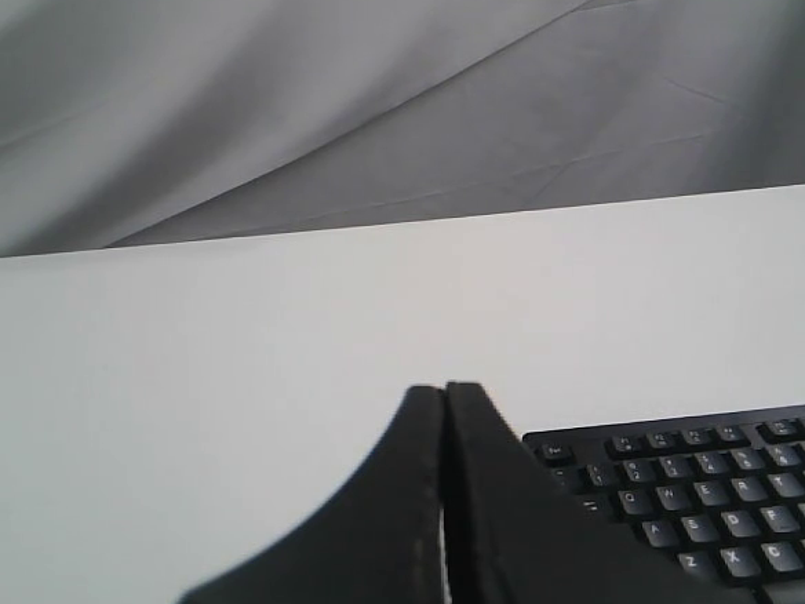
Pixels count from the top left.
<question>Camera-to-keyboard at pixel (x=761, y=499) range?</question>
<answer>32.8 cm</answer>
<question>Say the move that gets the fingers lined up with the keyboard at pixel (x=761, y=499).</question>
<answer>15.3 cm to the right / 14.2 cm down</answer>
